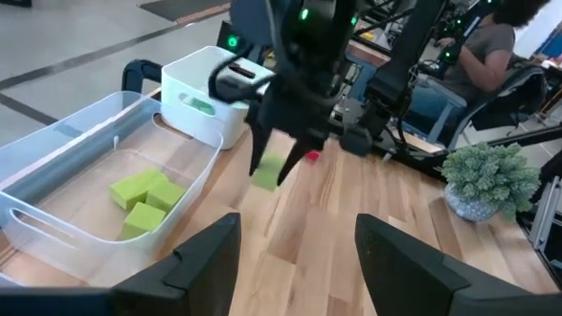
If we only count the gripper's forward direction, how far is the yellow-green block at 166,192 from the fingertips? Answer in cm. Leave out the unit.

20.7

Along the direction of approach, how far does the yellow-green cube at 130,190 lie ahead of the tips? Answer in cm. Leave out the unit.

21.2

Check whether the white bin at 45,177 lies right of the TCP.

no

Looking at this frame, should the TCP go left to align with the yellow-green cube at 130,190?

yes

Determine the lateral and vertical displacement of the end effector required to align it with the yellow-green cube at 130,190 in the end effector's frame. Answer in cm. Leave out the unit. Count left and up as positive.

[+16.8, -7.4]

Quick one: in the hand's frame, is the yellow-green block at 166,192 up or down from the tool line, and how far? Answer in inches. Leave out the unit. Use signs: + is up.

-3.0

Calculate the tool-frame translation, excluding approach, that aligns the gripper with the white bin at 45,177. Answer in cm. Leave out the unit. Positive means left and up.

[+24.1, -5.2]

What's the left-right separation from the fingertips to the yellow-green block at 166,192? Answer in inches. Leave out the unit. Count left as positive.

+5.0

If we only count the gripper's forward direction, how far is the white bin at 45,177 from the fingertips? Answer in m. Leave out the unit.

0.191

